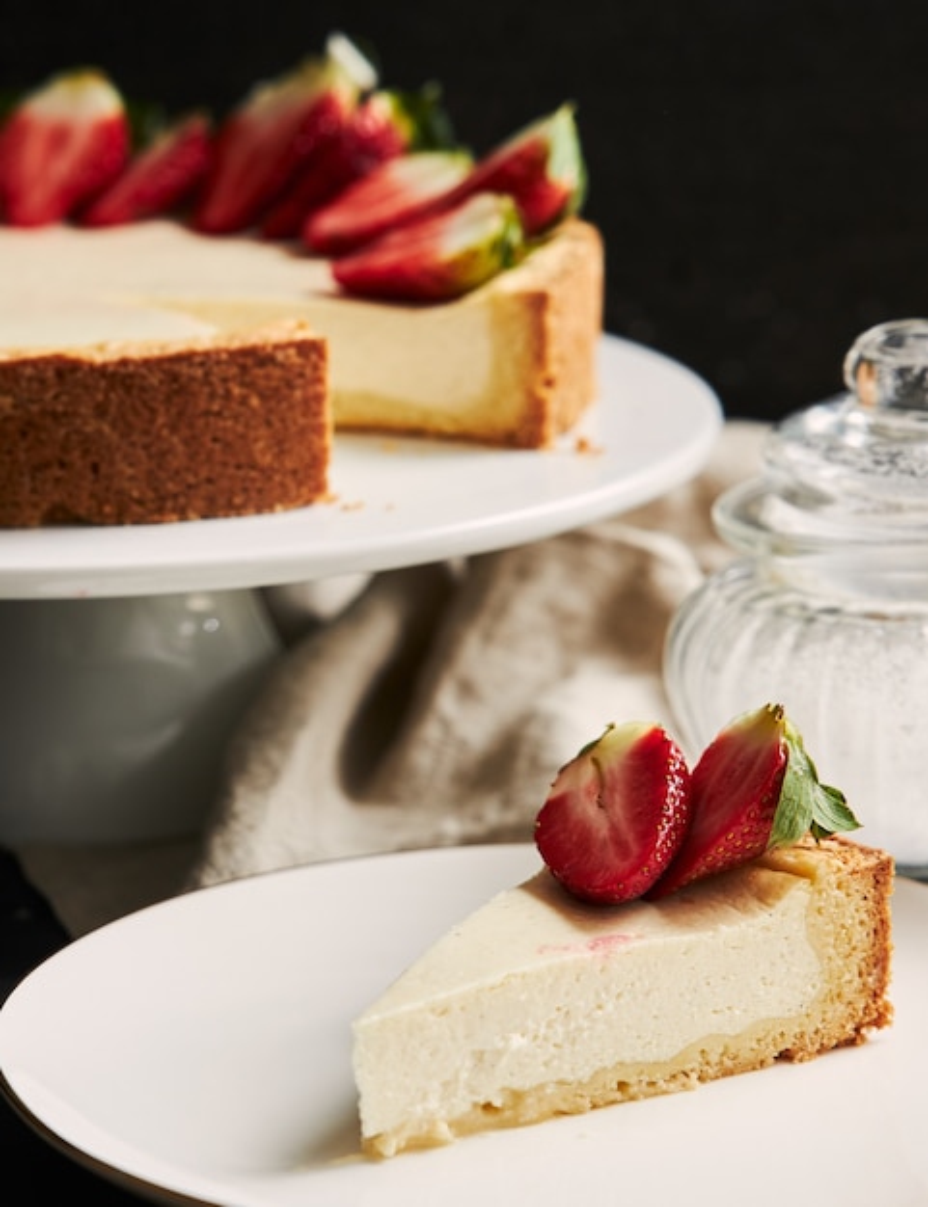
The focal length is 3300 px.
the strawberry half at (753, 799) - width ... 1 in
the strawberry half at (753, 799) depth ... 24 in
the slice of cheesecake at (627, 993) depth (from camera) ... 24 in
